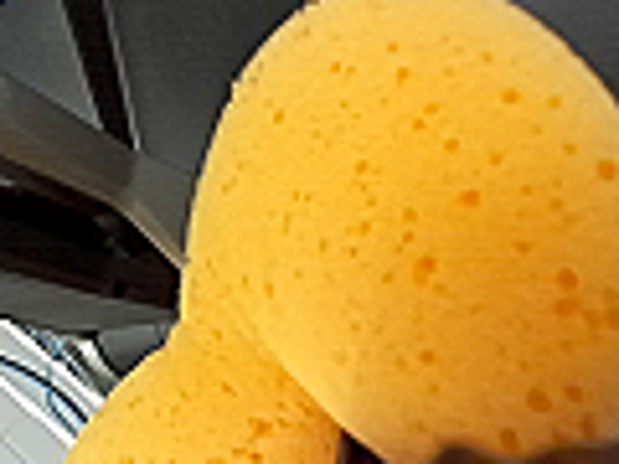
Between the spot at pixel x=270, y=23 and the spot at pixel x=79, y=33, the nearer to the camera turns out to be the spot at pixel x=270, y=23.
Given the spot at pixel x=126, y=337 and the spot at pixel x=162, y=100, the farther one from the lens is the spot at pixel x=162, y=100.
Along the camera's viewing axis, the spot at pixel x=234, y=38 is 37 cm out.
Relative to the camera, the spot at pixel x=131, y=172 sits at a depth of 23 cm.
